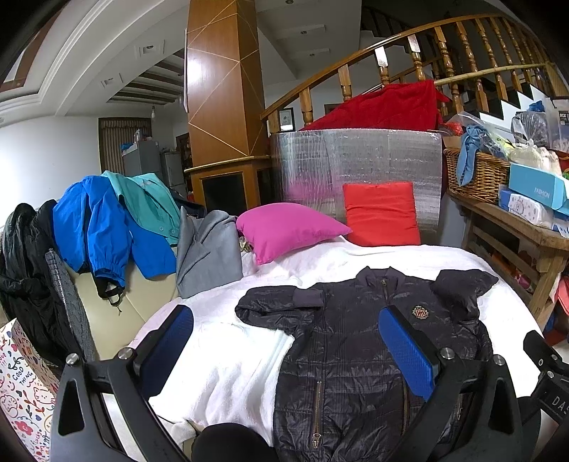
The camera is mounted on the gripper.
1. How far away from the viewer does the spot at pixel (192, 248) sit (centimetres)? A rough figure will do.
82 centimetres
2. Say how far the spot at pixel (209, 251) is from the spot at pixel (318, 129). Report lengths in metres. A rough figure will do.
0.87 metres
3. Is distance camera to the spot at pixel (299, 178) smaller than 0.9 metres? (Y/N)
N
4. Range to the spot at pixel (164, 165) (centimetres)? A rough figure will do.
409 centimetres
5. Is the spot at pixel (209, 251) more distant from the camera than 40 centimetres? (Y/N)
Y
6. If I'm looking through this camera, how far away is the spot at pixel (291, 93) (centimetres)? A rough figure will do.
109 centimetres
